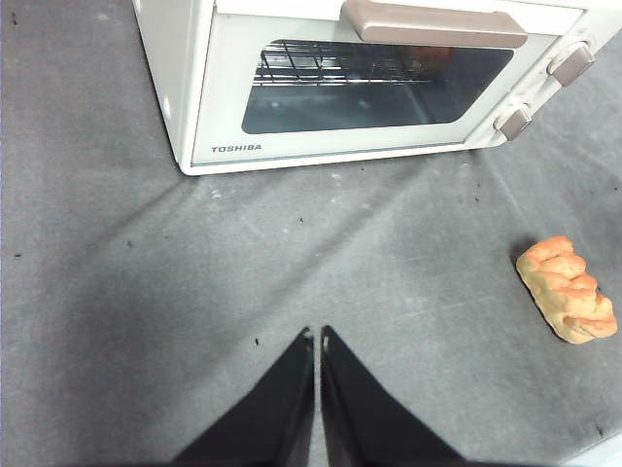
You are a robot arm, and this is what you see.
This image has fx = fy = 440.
How far is the handle at column 392, row 23 laterally from where the fingertips are (cm)? It comes to 4.2 cm to the right.
what's the forward distance to the handle at column 392, row 23 from the fingertips along the gripper's axis
Answer in cm. Looks like 16.4 cm.
Where's the bread at column 579, row 313 relative to the claw, left or right? Pretty sure it's right.
10 cm forward along the gripper axis — would that still leave it short of the bread at column 579, row 313? Answer yes or no. Yes.
How far up or down in the gripper frame must the TCP shift to be aligned with the handle at column 392, row 23 (cm)? Approximately 9.5 cm up.
